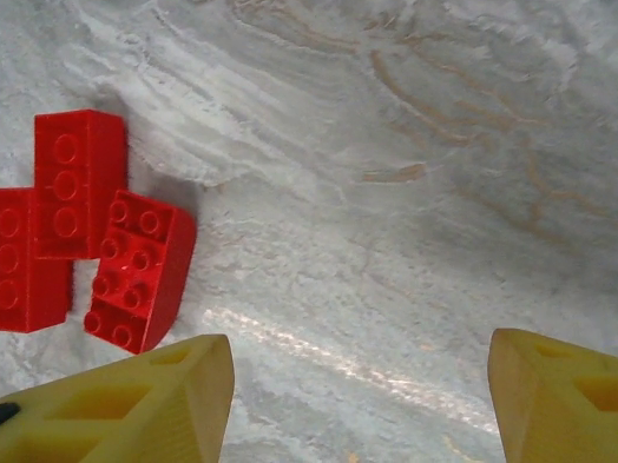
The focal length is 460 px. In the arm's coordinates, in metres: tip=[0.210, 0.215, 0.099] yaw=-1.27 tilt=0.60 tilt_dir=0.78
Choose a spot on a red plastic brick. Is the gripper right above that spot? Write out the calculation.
Red plastic brick: at (149, 242)
Where the gripper would land: (428, 292)
Error right in the image ≈ -0.110 m
Error up in the image ≈ 0.020 m
Image right, in the arm's axes = (cos(yaw), sin(yaw)) = (cos(-1.27), sin(-1.27)) = (0.296, -0.955)
Image up, in the arm's axes = (-sin(yaw), cos(yaw)) = (0.955, 0.296)
Move = error right × image right + error up × image up = -0.110 × (0.296, -0.955) + 0.020 × (0.955, 0.296) = (-0.013, 0.111) m
Target = tip + move = (0.210, 0.215) + (-0.013, 0.111) = (0.197, 0.326) m
Distance to move = √((-0.013)² + 0.111²) = 0.112 m
Lined up (within 0.02 m)? 0.112 ≥ 0.02, so no
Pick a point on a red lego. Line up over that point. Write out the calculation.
Red lego: at (22, 289)
Where the gripper would land: (428, 292)
Error right in the image ≈ -0.176 m
Error up in the image ≈ 0.000 m
Image right, in the arm's axes = (cos(yaw), sin(yaw)) = (cos(-1.27), sin(-1.27)) = (0.296, -0.955)
Image up, in the arm's axes = (-sin(yaw), cos(yaw)) = (0.955, 0.296)
Move = error right × image right + error up × image up = -0.176 × (0.296, -0.955) + 0.000 × (0.955, 0.296) = (-0.052, 0.168) m
Target = tip + move = (0.210, 0.215) + (-0.052, 0.168) = (0.158, 0.383) m
Distance to move = √((-0.052)² + 0.168²) = 0.176 m
Lined up before the move (within 0.02 m)? 0.176 ≥ 0.02, so no
